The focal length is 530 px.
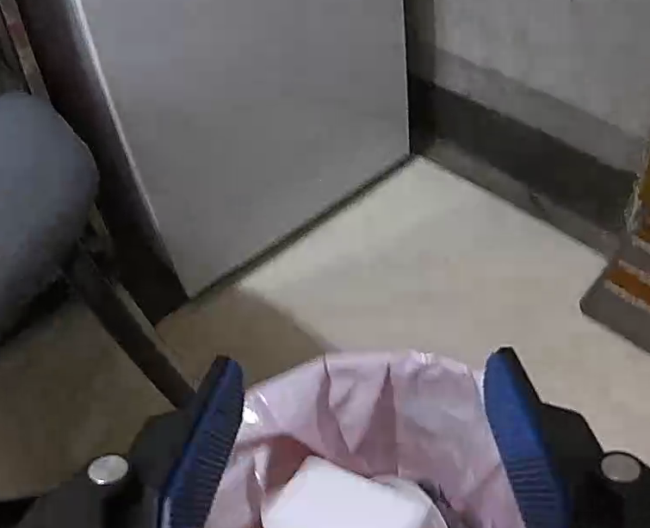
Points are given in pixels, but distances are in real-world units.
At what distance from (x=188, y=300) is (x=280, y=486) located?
49.0 cm

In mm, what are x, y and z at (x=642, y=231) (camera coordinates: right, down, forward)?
(519, -49, 759)

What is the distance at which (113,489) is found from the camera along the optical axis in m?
0.071

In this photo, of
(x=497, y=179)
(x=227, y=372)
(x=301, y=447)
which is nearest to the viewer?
(x=227, y=372)

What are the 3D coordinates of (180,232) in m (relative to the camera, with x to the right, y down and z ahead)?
(-0.202, -0.043, 0.722)

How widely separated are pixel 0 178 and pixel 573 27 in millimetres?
742

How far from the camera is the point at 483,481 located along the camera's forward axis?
16.24 inches

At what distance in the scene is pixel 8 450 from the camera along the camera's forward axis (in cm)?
67.3

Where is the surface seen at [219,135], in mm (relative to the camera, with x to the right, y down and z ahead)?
(-142, -168, 681)

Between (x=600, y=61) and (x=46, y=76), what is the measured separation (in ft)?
2.580

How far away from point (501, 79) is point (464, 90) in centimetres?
8.8

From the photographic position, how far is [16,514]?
0.071 metres

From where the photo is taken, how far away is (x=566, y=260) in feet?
2.574

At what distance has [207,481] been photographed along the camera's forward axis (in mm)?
89

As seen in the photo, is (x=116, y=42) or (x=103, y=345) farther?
(x=103, y=345)

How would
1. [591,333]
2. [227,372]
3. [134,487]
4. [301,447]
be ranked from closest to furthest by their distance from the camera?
[134,487], [227,372], [301,447], [591,333]

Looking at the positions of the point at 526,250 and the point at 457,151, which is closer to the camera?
the point at 526,250

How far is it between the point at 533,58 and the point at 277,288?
1.789 feet

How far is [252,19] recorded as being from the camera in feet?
2.029

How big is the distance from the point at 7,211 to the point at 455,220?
0.741m

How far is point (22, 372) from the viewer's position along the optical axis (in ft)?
2.541

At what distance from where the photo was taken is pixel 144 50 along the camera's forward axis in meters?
0.545

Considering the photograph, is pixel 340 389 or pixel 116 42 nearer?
pixel 340 389
